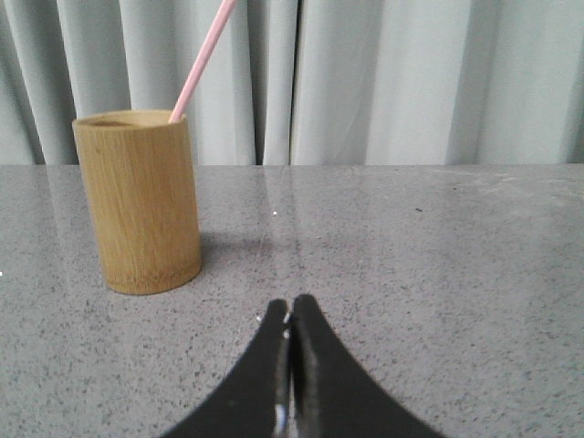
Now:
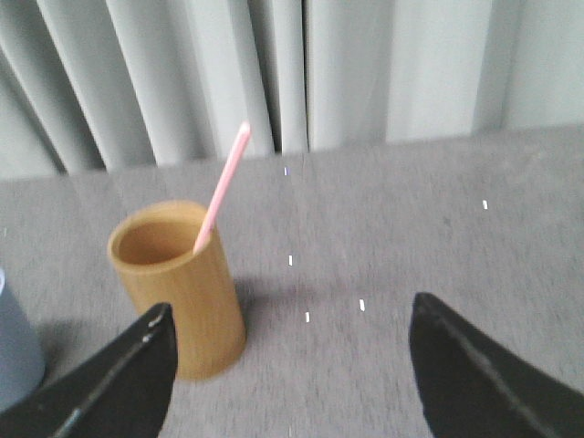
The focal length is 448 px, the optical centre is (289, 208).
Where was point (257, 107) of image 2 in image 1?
[245, 115]
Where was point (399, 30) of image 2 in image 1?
[381, 61]
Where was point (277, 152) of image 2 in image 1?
[258, 164]
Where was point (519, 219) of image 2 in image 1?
[490, 212]
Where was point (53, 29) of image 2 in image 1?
[66, 18]
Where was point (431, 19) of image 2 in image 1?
[409, 52]
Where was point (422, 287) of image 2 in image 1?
[391, 246]
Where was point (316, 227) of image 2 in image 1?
[288, 207]
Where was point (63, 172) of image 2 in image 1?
[41, 165]
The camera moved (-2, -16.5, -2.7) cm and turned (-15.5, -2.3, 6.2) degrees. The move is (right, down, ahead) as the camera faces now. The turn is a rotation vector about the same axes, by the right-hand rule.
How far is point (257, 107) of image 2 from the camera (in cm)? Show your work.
In image 1: (245, 115)
Lens distortion: small
Corrected for the turn = (245, 115) rotated by (15.5, 2.3, -6.2) degrees = (242, -17)
Disparity in y = -17 − 107 = -124 px
Pixels from centre = -17 − 208 = -225 px
Depth = (focal length × move down − pixels from centre × move ahead) / disparity = (448 × (-16.5) − (-225) × (-2.7)) / (-124) = (-7392 − 607.5) / (-124) = -7999.5 / (-124) = 64.5 cm
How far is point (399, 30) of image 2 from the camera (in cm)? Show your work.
In image 1: (381, 61)
Lens distortion: small
Corrected for the turn = (381, 61) rotated by (15.5, 2.3, -6.2) degrees = (389, -105)
Disparity in y = -105 − 30 = -135 px
Pixels from centre = -105 − 208 = -313 px
Depth = (focal length × move down − pixels from centre × move ahead) / disparity = (448 × (-16.5) − (-313) × (-2.7)) / (-135) = (-7392 − 845.1) / (-135) = -8237.1 / (-135) = 61.0 cm
